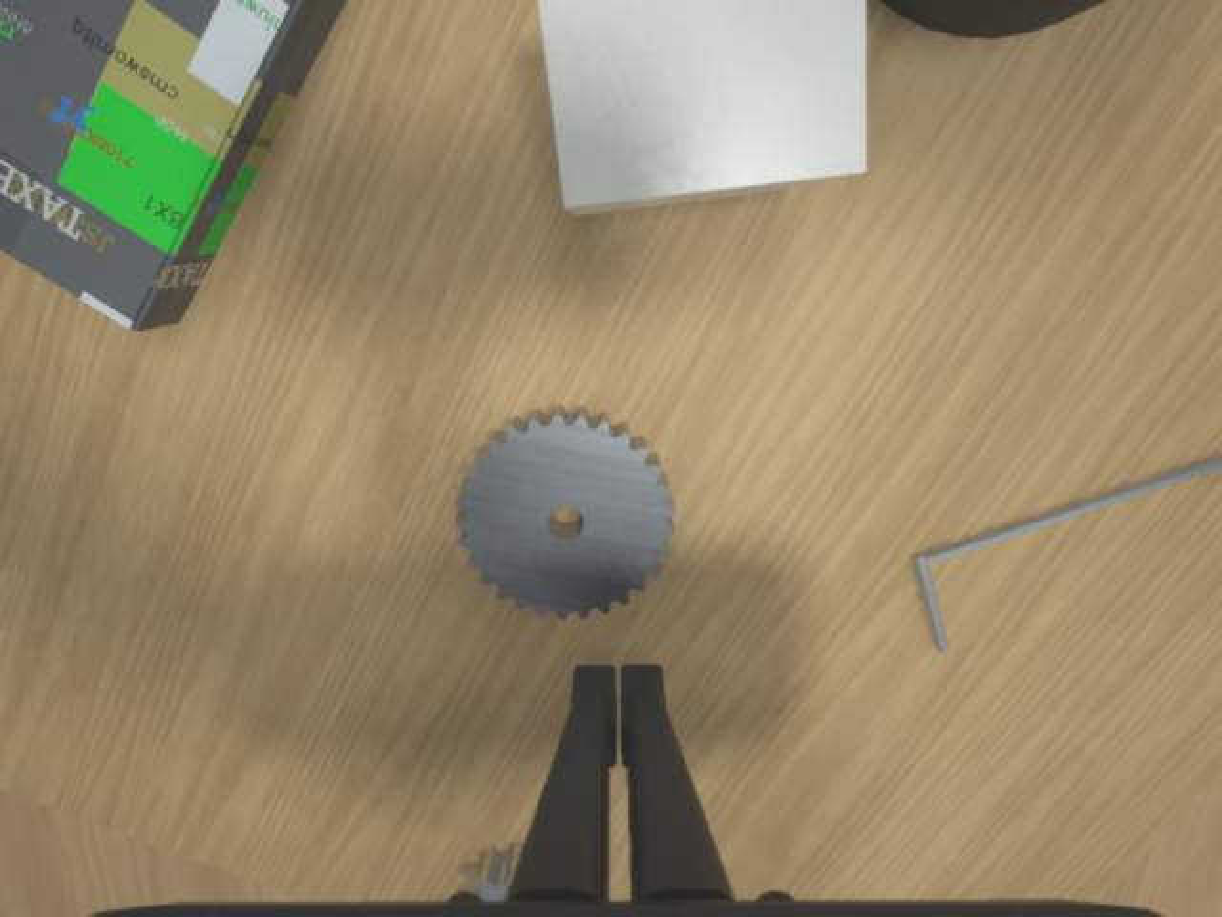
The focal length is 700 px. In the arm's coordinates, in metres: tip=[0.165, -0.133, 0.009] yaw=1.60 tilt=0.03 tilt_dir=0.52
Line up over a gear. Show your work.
Gear: at (556, 547)
Where the gripper would land: (616, 629)
Gap right in the picture: about -0.013 m
Gap up in the picture: about 0.026 m
Picture right, in the arm's axes = (cos(yaw), sin(yaw)) = (cos(1.60), sin(1.60)) = (-0.029, 1.000)
Picture up, in the arm's axes = (-sin(yaw), cos(yaw)) = (-1.000, -0.029)
Move = gap right * picture right + gap up * picture up = -0.013 * (-0.029, 1.000) + 0.026 * (-1.000, -0.029) = (-0.026, -0.014) m
Goal = tip + move = (0.165, -0.133) + (-0.026, -0.014) = (0.139, -0.147) m
Distance to move = sqrt((-0.026)^2 + (-0.014)^2) = 0.030 m
Lined up to begin with (within 0.02 m)? 0.030 >= 0.02, so no
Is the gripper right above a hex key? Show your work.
Hex key: at (1033, 524)
Where the gripper would land: (616, 629)
Gap right in the picture: about 0.096 m
Gap up in the picture: about 0.028 m
Picture right, in the arm's axes = (cos(yaw), sin(yaw)) = (cos(1.60), sin(1.60)) = (-0.029, 1.000)
Picture up, in the arm's axes = (-sin(yaw), cos(yaw)) = (-1.000, -0.029)
Move = gap right * picture right + gap up * picture up = 0.096 * (-0.029, 1.000) + 0.028 * (-1.000, -0.029) = (-0.031, 0.095) m
Goal = tip + move = (0.165, -0.133) + (-0.031, 0.095) = (0.134, -0.038) m
Distance to move = sqrt((-0.031)^2 + 0.095^2) = 0.100 m
Lined up (within 0.02 m)? 0.100 >= 0.02, so no
